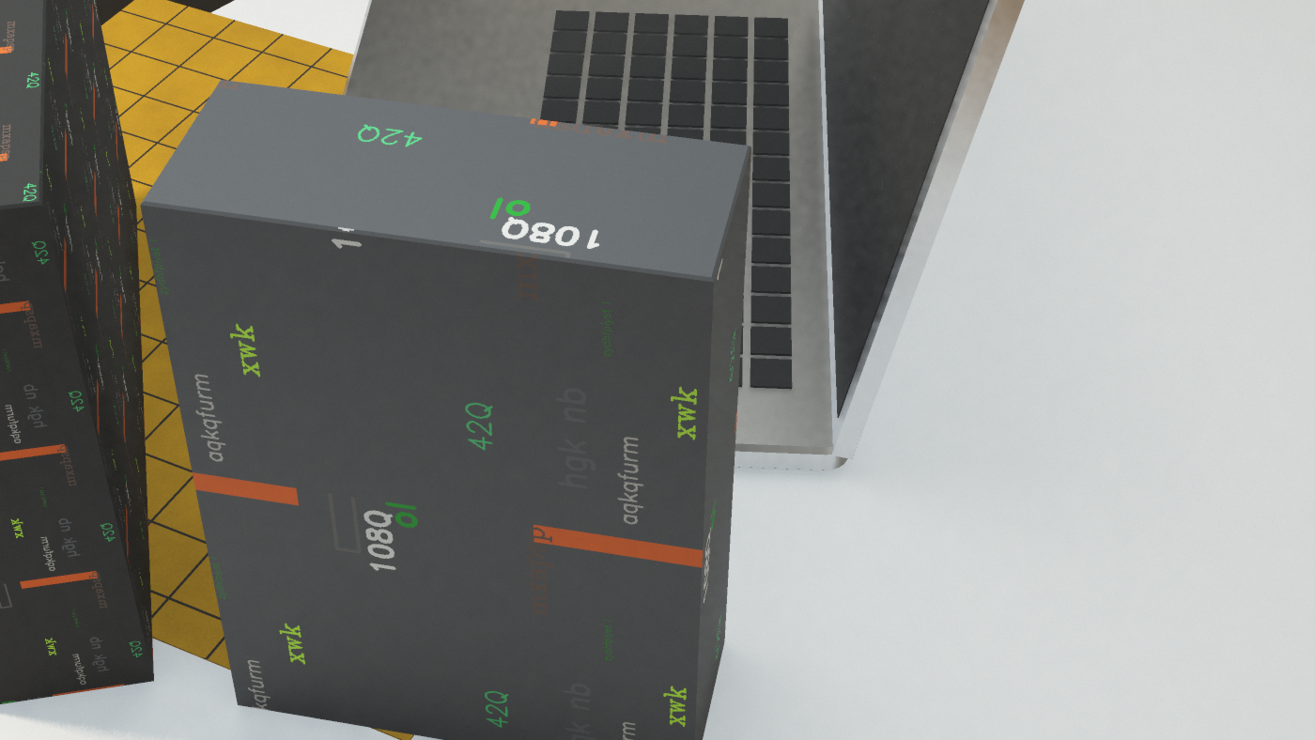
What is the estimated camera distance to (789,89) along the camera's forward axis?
926 mm

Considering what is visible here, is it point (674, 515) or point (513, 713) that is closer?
point (674, 515)

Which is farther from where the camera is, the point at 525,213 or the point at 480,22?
the point at 480,22

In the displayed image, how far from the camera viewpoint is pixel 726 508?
0.633 metres

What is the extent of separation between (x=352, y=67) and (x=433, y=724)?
38.4 cm

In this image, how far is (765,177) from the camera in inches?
34.42

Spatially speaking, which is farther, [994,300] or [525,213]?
[994,300]

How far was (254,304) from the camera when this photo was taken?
0.549 metres

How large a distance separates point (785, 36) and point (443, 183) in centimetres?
44.7

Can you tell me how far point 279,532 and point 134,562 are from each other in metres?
0.082

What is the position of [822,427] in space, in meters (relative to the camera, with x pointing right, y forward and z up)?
(0.062, 0.758, -0.022)

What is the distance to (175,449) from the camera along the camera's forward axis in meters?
0.762

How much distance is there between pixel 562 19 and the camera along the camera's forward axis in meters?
0.967

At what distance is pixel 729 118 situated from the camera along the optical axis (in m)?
0.907

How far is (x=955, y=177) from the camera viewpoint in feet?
2.179

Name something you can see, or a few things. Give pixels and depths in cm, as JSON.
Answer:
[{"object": "box", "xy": [457, 409], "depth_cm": 56.0}]

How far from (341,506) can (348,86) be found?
37.1 centimetres

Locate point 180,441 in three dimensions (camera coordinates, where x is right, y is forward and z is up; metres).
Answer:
(-0.180, 0.765, -0.027)
